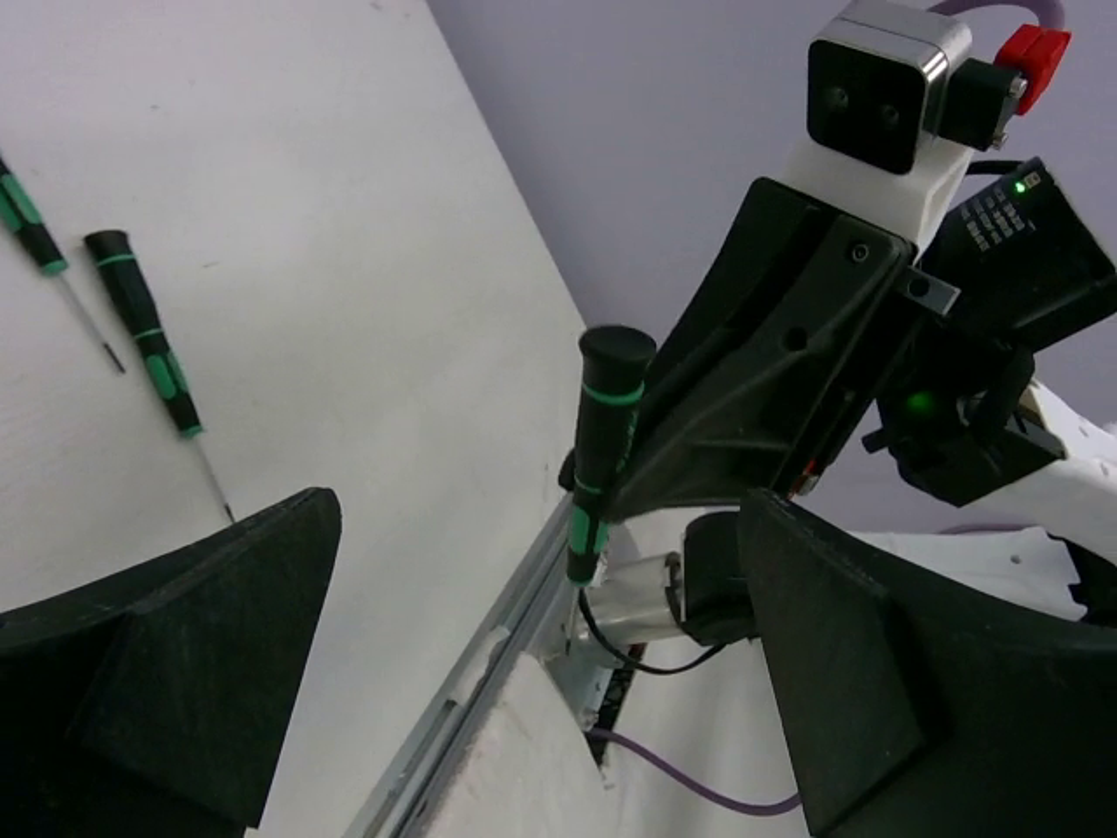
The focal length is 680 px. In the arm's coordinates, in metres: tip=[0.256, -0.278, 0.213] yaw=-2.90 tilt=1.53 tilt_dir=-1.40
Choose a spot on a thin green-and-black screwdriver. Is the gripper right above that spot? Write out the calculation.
Thin green-and-black screwdriver: at (110, 248)
Where the gripper would land: (65, 663)
Gap right in the picture ≈ -0.054 m (measured parallel to the ground, though from here the point appears right of the landing spot)
Gap up in the picture ≈ 0.164 m
Picture right, in the arm's axes = (cos(yaw), sin(yaw)) = (cos(-2.90), sin(-2.90)) = (-0.971, -0.239)
Picture up, in the arm's axes = (-sin(yaw), cos(yaw)) = (0.239, -0.971)
Move = gap right * picture right + gap up * picture up = -0.054 * (-0.971, -0.239) + 0.164 * (0.239, -0.971) = (0.092, -0.146) m
New position = tip + move = (0.256, -0.278) + (0.092, -0.146) = (0.348, -0.424) m
Distance to move = sqrt(0.092^2 + (-0.146)^2) = 0.173 m
Lined up (within 0.02 m)? 0.173 >= 0.02, so no
